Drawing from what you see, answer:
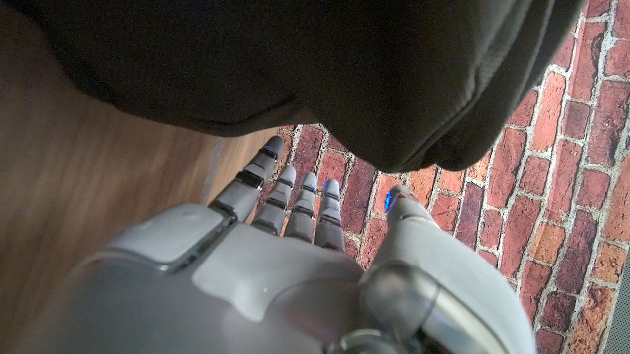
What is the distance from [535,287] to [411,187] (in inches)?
15.30

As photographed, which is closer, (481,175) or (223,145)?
(223,145)

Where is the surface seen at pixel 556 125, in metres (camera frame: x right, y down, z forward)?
(0.583, -0.113, 0.527)

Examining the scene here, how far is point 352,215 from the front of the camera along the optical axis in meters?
0.517

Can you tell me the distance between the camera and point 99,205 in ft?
0.420

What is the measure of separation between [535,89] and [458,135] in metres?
0.671

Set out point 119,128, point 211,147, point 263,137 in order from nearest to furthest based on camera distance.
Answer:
point 119,128 < point 211,147 < point 263,137

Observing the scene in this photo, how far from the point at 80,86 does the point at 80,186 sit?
4.7cm

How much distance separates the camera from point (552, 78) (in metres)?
0.534

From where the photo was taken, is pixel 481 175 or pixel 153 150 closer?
pixel 153 150

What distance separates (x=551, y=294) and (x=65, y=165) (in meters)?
0.854

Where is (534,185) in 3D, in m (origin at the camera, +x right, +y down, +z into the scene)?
(0.531, 0.020, 0.524)

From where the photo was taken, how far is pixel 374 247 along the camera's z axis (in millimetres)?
518

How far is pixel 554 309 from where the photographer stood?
519 millimetres

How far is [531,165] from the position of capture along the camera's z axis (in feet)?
1.725

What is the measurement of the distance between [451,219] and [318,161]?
0.339 m

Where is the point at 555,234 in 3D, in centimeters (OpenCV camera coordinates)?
(58.0, 12.8, 51.8)

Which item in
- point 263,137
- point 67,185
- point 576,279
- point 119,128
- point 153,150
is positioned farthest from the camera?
point 576,279

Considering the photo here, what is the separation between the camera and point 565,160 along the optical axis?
1.713 feet

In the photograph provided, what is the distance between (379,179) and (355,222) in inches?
4.29

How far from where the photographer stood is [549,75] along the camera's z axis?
535 millimetres

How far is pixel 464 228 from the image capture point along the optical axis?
20.42 inches

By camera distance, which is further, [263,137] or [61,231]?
[263,137]
